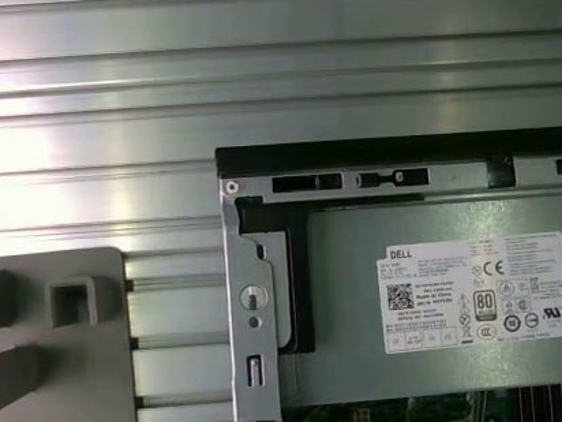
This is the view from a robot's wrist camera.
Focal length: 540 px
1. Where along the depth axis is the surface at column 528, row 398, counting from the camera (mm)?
351 mm
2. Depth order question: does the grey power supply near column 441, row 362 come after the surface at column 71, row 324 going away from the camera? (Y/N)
N
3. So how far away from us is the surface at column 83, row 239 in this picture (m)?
0.362 m
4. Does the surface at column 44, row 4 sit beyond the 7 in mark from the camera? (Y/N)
Y
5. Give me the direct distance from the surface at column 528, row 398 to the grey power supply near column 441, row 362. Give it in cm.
17.9 cm
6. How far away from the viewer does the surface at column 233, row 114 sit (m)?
0.380 m
